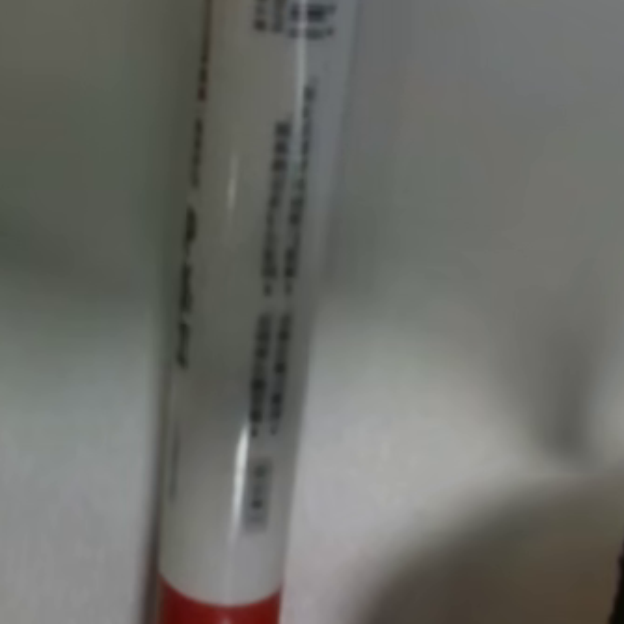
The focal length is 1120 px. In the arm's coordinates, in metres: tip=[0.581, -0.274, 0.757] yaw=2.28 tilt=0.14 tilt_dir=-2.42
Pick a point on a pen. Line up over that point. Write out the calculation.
Pen: pixel (252, 285)
Spot straight below the gripper: (224, 512)
Offset right in the image: about 0.004 m
Offset up in the image: about 0.027 m
Image right, in the arm's axes = (cos(yaw), sin(yaw)) = (cos(2.28), sin(2.28)) = (-0.651, 0.759)
Image up, in the arm's axes = (-sin(yaw), cos(yaw)) = (-0.759, -0.651)
Move = offset right * image right + offset up * image up = 0.004 * (-0.651, 0.759) + 0.027 * (-0.759, -0.651) = (-0.023, -0.015) m
New position = tip + move = (0.581, -0.274) + (-0.023, -0.015) = (0.558, -0.289) m
Distance to move = sqrt((-0.023)^2 + (-0.015)^2) = 0.027 m
Lined up before moving (within 0.02 m)? 0.027 >= 0.02, so no
